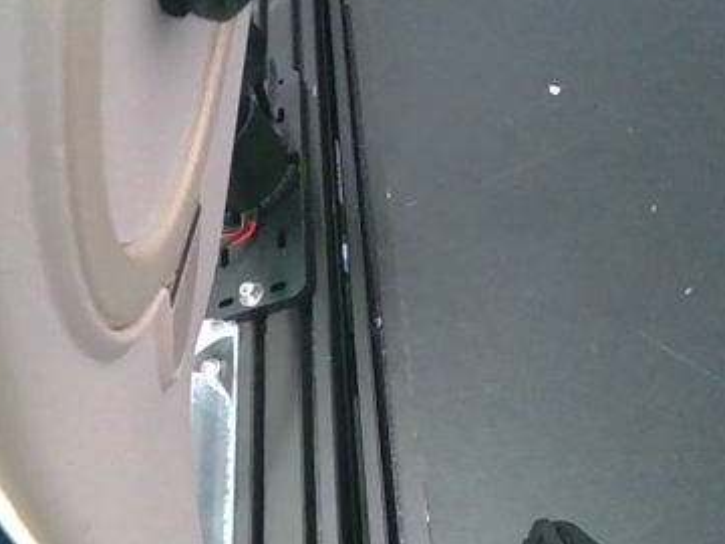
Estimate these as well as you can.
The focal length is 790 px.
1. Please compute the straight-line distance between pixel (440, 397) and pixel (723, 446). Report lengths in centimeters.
The estimated distance from pixel (723, 446) to pixel (440, 397) is 13 cm.
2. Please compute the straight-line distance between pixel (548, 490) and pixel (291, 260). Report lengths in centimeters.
The estimated distance from pixel (291, 260) to pixel (548, 490) is 20 cm.
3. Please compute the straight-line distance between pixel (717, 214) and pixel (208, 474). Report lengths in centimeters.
The estimated distance from pixel (208, 474) to pixel (717, 214) is 29 cm.
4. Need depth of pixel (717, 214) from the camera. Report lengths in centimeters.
Seen from the camera, pixel (717, 214) lies at a depth of 38 cm.
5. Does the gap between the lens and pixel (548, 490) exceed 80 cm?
no
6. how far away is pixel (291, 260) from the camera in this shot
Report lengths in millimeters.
Pixel (291, 260) is at a depth of 464 mm.
